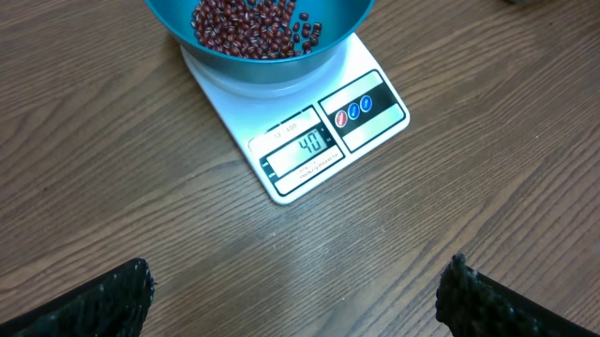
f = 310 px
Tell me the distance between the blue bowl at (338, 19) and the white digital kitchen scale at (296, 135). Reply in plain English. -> Approximately 4.1 inches.
